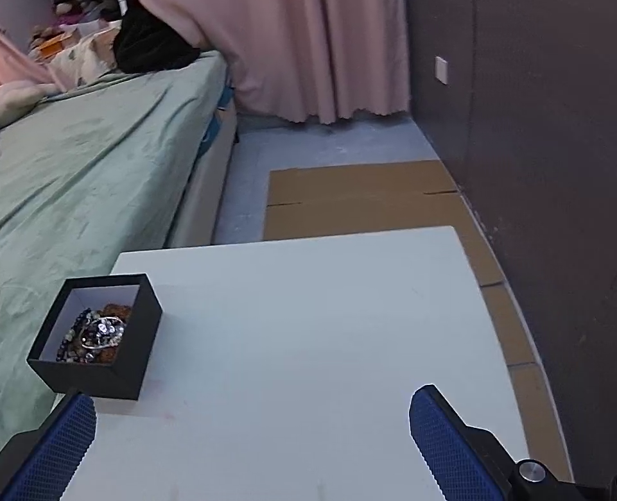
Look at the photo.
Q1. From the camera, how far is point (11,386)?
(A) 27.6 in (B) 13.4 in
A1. (B)

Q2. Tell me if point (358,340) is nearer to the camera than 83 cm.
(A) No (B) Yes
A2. (B)

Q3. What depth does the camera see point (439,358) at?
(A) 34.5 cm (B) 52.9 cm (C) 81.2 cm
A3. (A)

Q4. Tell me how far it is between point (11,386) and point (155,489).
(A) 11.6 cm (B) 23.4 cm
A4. (B)

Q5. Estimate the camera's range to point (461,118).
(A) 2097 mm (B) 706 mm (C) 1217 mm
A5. (C)

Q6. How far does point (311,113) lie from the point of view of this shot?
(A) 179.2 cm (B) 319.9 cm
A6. (A)

